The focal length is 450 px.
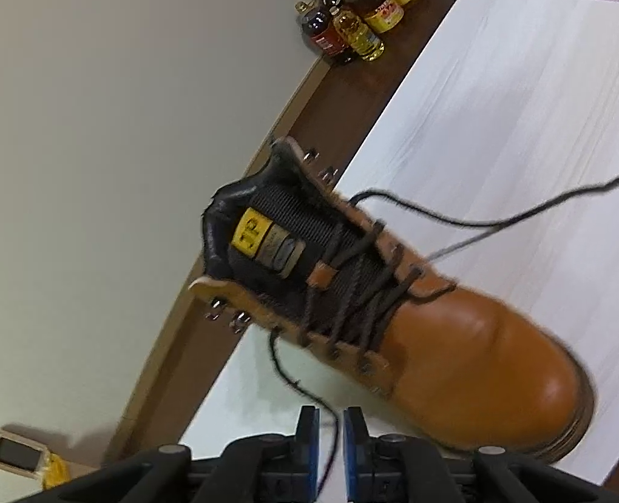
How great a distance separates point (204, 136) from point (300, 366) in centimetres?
166.8

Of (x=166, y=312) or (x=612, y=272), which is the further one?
(x=166, y=312)

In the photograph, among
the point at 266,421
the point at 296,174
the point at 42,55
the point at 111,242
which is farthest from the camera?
the point at 111,242

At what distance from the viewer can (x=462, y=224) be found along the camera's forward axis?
0.38 metres

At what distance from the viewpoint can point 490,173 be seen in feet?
1.23

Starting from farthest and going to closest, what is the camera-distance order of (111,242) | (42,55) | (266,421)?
(111,242) → (42,55) → (266,421)

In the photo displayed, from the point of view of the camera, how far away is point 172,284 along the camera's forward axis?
79.59 inches

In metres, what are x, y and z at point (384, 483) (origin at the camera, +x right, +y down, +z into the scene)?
(0.015, 0.048, 0.084)

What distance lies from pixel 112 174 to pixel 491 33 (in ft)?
5.37

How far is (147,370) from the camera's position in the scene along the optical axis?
81.18 inches

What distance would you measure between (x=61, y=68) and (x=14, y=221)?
627mm

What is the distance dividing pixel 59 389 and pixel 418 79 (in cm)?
202.5

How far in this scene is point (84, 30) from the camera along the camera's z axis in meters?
1.48

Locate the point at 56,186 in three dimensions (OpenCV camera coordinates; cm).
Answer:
(-101.0, -28.7, 160.6)

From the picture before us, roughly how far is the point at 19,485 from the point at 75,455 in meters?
0.38

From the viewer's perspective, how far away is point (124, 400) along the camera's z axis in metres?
2.03

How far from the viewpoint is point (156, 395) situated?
6.590 feet

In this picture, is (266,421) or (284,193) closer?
(284,193)

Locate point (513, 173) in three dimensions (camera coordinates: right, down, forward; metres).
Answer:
(0.174, -0.071, 0.359)

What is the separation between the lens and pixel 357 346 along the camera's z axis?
0.874ft

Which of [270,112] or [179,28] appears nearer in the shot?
[179,28]

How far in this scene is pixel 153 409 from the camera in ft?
6.49

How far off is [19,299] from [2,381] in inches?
16.12
